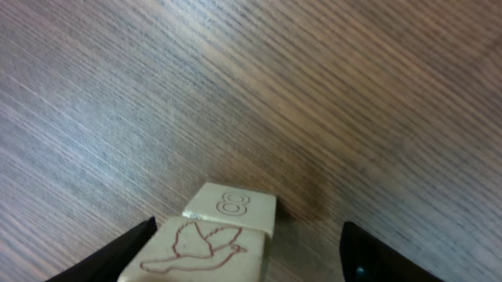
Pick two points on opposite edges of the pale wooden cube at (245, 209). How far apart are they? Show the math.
True size ≈ 3.1 cm
Edge pixels: (194, 197), (274, 217)
Size in the image = √((274 - 194)² + (217 - 197)²) = 82 px
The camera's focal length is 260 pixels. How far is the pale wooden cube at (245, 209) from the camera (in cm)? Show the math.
Distance from the camera = focal length · true size / size in the image = 260 · 3.1 / 82 = 9.8 cm
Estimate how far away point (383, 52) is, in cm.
9.2
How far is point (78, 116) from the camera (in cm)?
11.4
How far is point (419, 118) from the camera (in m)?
0.10
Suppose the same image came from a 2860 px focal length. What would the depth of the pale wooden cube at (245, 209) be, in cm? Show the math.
Distance from the camera = focal length · true size / size in the image = 2860 · 3.1 / 82 = 108.1 cm
